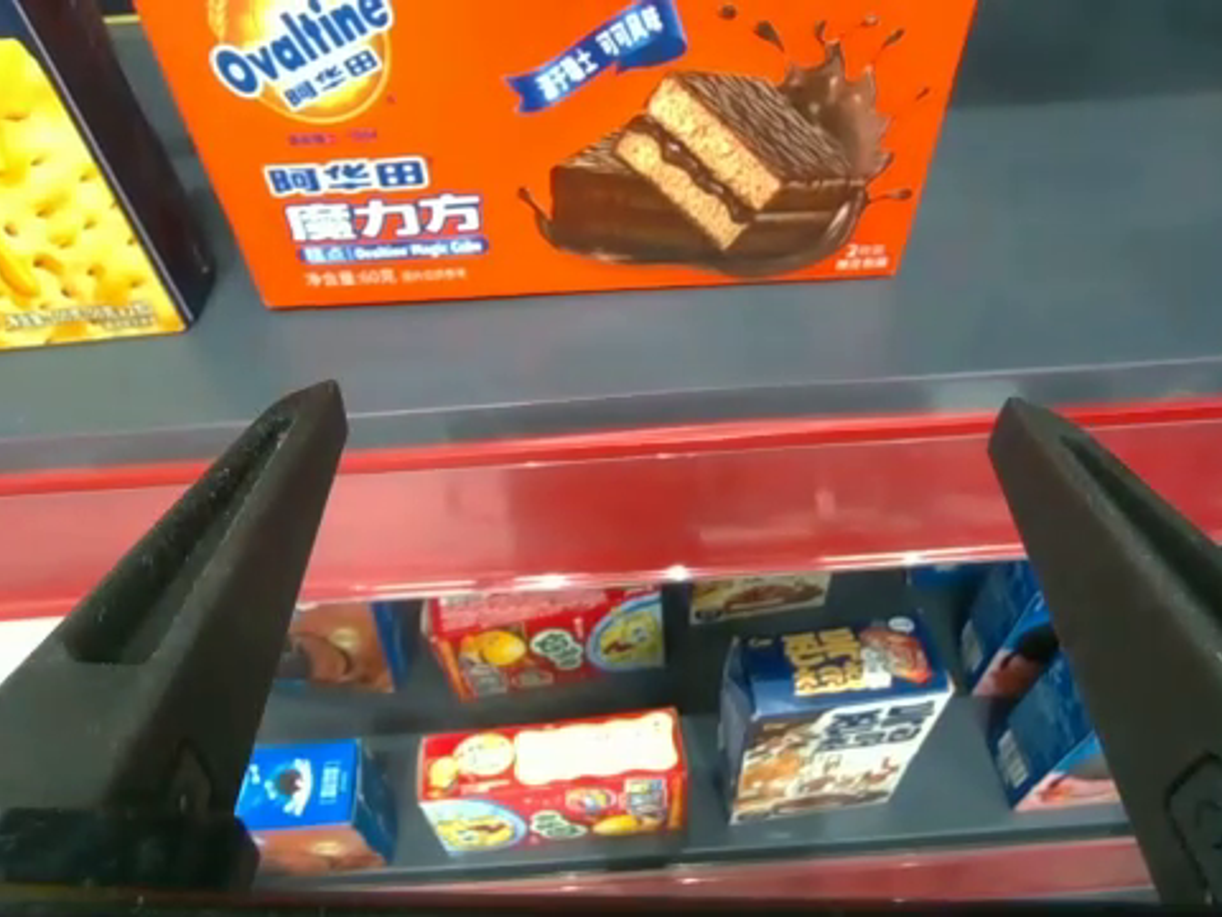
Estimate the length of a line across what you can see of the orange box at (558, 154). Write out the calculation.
Actual span ≈ 17.5 cm
Edges: (202, 154), (933, 154)
Span in pixels = 933 - 202 = 731 px
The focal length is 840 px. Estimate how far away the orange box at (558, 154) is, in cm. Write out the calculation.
Distance = focal length × actual span / span in pixels = 840 × 17.5 / 731 = 20.1 cm
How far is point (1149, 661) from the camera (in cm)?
8.8
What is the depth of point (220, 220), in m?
0.253
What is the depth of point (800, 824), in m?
0.511
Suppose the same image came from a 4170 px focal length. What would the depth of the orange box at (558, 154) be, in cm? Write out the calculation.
Distance = focal length × actual span / span in pixels = 4170 × 17.5 / 731 = 99.8 cm
